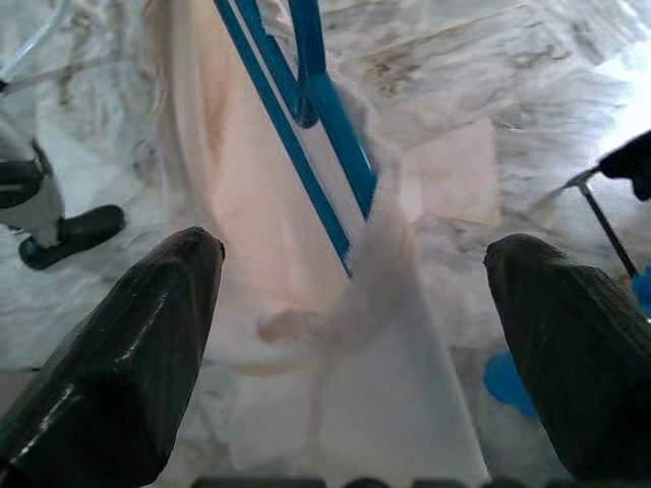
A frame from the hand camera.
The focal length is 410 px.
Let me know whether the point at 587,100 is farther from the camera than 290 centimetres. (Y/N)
N
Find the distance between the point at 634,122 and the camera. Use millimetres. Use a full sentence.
The point at 634,122 sits 1196 millimetres from the camera.
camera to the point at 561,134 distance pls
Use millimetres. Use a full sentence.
Measured from the camera, the point at 561,134 is 1120 millimetres away.
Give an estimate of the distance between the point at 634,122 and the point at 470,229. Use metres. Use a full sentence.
The vector from the point at 634,122 to the point at 470,229 has a length of 0.693 metres.
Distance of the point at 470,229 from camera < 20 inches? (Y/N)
N
